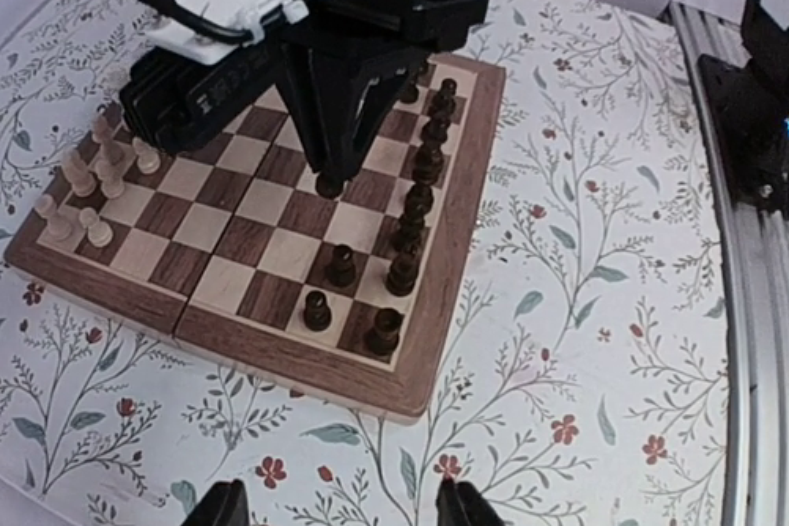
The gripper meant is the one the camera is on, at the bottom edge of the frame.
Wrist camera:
Which one's closer to the fingers, the board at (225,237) or the dark pawn at (317,304)?

The dark pawn.

